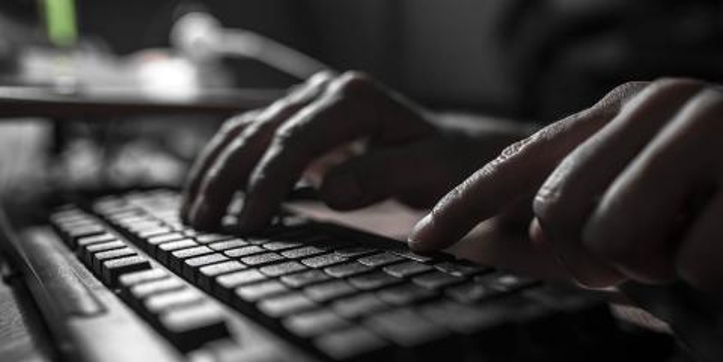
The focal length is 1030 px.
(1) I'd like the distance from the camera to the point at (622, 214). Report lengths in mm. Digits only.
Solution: 231
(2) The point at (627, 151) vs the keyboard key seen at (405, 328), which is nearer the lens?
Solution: keyboard key seen at (405, 328)
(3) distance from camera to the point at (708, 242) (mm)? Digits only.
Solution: 226
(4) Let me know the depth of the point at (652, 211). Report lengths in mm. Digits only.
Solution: 230
